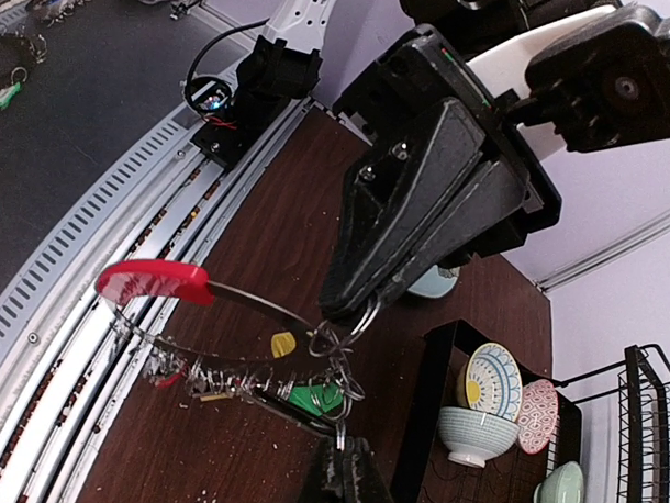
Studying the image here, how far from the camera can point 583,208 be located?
666mm

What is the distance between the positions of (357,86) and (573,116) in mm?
87

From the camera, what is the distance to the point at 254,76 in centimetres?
40.5

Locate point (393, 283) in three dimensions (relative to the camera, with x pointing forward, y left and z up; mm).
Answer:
(105, -17, -9)

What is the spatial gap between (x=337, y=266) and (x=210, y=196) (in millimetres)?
355

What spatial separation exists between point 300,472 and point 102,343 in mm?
236

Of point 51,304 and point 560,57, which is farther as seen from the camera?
point 51,304

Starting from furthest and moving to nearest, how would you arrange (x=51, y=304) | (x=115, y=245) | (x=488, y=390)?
1. (x=488, y=390)
2. (x=115, y=245)
3. (x=51, y=304)

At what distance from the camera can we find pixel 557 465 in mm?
526

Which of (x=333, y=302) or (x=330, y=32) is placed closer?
(x=333, y=302)

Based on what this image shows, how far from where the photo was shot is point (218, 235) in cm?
41.2

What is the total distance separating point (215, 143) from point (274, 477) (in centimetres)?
39.8

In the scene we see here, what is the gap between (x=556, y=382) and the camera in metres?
0.495

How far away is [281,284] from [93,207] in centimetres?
23.2

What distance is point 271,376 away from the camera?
0.372 feet

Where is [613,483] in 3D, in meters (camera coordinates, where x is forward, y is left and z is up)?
(0.429, -0.480, -0.401)

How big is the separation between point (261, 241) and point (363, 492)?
394 mm

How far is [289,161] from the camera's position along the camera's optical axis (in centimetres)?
52.4

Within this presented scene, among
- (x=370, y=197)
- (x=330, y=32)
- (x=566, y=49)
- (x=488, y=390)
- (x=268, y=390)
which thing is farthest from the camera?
(x=330, y=32)

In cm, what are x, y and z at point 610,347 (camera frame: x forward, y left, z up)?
(59.5, -55.7, -19.5)

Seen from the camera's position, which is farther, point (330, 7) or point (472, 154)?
point (330, 7)

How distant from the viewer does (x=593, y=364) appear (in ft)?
2.000

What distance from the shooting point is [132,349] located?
0.311m
